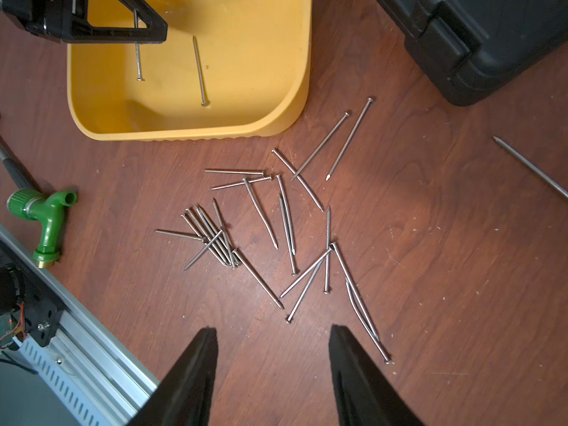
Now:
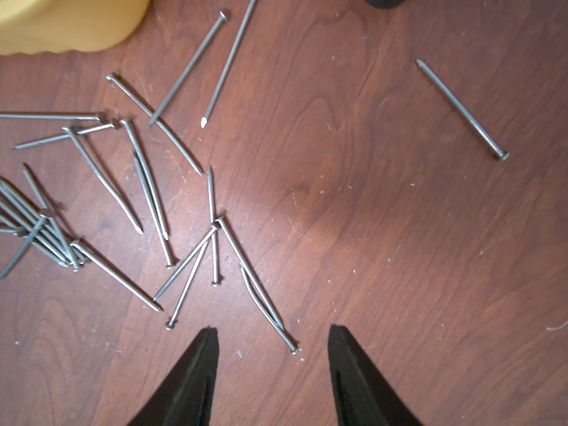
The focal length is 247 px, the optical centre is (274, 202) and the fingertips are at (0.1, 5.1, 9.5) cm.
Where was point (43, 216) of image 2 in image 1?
[220, 231]
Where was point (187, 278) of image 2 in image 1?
[305, 285]
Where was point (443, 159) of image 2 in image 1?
[525, 210]
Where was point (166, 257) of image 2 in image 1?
[292, 268]
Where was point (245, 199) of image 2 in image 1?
[352, 230]
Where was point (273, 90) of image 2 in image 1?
[378, 157]
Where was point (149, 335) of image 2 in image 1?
[271, 327]
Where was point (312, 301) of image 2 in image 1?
[404, 319]
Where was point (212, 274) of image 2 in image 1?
[323, 285]
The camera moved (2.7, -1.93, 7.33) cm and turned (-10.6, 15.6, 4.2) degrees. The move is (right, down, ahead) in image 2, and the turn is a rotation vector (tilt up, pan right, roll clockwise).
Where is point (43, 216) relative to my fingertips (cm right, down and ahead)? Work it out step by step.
Same point in image 1: (220, 231)
Lens distortion: small
With the camera's turn undone = (220, 231) rotated by (10.6, -15.6, -4.2) degrees = (144, 192)
Parallax in x = 144 - 43 = 101 px
Pixels from centre = 144 - 274 = -130 px
Depth = (focal length × move right - pixels from centre × move ahead) / parallax = (247 × 2.7 - (-130) × 7.33) / 101 = (666.9 - (-952.9)) / 101 = 1619.8 / 101 = 16.0 cm
Right of the camera = (x - centre x) × depth / focal length = (43 - 274) × 16.0 / 247 = -15.0 cm
Down from the camera = (y - centre y) × depth / focal length = (216 - 202) × 16.0 / 247 = 0.9 cm
Offset = (right, down, depth) - fingertips = (-15.0, 0.9, 16.0) - (0.1, 5.1, 9.5) = (-15.1, -4.2, 6.5) cm
Would the fingertips close on that exact spot? no
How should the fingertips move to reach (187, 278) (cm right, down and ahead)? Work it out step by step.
Same point in image 1: (305, 285)
Lens distortion: small
With the camera's turn undone = (305, 285) rotated by (10.6, -15.6, -4.2) degrees = (241, 236)
Parallax in x = 241 - 187 = 54 px
Pixels from centre = 241 - 274 = -33 px
Depth = (focal length × move right - pixels from centre × move ahead) / parallax = (247 × 2.7 - (-33) × 7.33) / 54 = (666.9 - (-241.89)) / 54 = 908.79 / 54 = 16.8 cm
Right of the camera ≈ -5.9 cm
Down from the camera ≈ 4.8 cm
Offset = (right, down, depth) - fingertips = (-5.9, 4.8, 16.8) - (0.1, 5.1, 9.5) = (-6.0, -0.3, 7.3) cm
Would the fingertips close on that exact spot? no
